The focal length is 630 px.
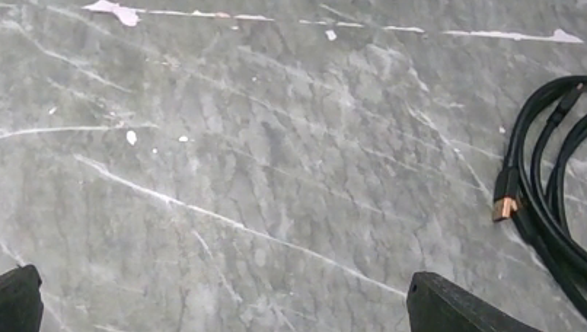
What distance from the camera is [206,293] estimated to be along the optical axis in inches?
12.94

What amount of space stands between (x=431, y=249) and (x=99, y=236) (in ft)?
0.610

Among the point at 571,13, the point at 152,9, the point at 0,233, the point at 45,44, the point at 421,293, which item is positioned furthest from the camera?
the point at 571,13

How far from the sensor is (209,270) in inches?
13.13

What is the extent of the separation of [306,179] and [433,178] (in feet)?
0.255

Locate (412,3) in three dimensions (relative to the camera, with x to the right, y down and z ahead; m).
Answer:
(0.077, -0.106, 0.431)

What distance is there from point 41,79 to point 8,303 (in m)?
0.256

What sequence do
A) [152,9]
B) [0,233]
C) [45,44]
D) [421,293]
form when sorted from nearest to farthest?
[421,293] → [0,233] → [45,44] → [152,9]

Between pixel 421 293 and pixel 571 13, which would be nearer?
pixel 421 293

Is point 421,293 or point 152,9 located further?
point 152,9

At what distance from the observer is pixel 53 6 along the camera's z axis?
0.373 meters

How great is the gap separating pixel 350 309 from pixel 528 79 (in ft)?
0.654

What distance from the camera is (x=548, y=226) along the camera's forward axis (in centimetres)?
37.3

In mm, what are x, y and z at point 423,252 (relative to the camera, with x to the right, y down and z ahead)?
(73, 50, 365)

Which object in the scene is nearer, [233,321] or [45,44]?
[233,321]

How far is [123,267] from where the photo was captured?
32.4 centimetres

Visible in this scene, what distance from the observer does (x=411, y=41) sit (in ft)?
1.375

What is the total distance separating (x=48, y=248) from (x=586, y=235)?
1.025 ft

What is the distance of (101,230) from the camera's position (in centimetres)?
32.9

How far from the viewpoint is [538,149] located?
0.399 metres

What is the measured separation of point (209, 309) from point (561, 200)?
21.9cm

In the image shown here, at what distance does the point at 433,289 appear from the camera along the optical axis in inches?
5.18

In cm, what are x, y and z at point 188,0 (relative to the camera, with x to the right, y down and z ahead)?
(-6.6, -10.2, 39.5)
